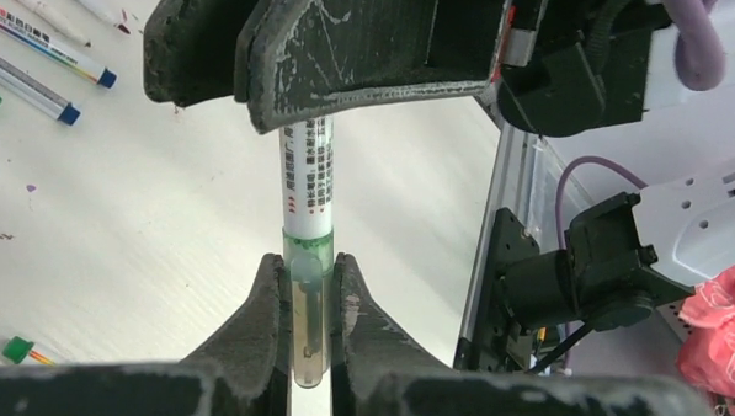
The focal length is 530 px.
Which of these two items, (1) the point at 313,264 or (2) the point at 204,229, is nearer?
(1) the point at 313,264

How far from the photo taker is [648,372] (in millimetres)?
716

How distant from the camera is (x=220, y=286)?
29.3 centimetres

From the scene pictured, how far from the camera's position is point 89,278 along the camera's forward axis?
0.791ft

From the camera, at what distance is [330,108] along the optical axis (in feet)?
0.304

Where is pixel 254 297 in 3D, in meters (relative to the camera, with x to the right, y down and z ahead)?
(-0.022, 0.017, 0.103)

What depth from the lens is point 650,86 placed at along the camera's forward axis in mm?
246

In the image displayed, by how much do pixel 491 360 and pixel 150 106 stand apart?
32.6 cm

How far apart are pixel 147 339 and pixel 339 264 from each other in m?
0.168

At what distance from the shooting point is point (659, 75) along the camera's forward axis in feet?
0.792

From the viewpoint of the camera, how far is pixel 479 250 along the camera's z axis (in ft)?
1.677

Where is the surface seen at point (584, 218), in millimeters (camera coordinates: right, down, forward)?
(173, 8, 444)

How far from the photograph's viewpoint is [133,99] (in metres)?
0.292

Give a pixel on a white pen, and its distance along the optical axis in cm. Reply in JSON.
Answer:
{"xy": [319, 165], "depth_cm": 10.2}

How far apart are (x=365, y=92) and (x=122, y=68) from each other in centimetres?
24.5

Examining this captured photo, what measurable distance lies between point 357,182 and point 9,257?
249mm

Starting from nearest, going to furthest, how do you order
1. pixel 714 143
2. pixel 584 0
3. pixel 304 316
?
pixel 304 316
pixel 584 0
pixel 714 143

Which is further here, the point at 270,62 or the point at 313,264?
the point at 313,264
